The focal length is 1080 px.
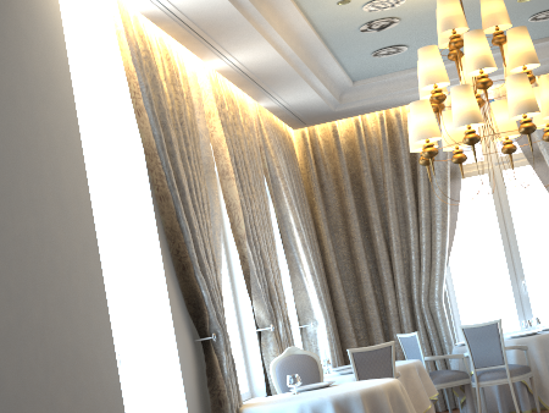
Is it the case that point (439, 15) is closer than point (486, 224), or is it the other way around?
point (439, 15)

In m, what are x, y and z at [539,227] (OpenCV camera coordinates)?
(5.04, 0.40, 20.90)

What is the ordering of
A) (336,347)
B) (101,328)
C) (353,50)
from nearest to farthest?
1. (101,328)
2. (353,50)
3. (336,347)

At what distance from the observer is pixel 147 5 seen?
27.6 feet

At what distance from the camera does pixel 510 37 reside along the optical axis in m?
9.39

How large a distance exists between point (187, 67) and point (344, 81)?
347 cm

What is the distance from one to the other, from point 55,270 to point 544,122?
5.06 meters

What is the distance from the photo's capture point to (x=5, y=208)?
5929 millimetres

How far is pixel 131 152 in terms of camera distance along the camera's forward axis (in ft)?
28.5

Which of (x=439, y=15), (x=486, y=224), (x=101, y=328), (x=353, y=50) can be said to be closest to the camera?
(x=101, y=328)

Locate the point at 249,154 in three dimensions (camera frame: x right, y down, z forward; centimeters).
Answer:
(-28, -57, 1180)

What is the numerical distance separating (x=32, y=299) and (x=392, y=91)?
864cm

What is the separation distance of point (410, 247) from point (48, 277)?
8.75 metres

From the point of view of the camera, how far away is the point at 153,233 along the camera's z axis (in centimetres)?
860

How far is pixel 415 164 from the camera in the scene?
1478 centimetres

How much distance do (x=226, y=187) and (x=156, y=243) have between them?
243cm

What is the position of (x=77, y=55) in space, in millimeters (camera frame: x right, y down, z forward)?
(-1626, -1243, 8844)

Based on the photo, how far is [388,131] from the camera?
14876mm

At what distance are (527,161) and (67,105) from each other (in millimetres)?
8910

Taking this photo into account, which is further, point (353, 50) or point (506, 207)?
point (506, 207)

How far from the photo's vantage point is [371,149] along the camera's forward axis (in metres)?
14.9

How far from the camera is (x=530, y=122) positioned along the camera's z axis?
900 cm

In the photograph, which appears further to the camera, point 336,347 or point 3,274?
point 336,347
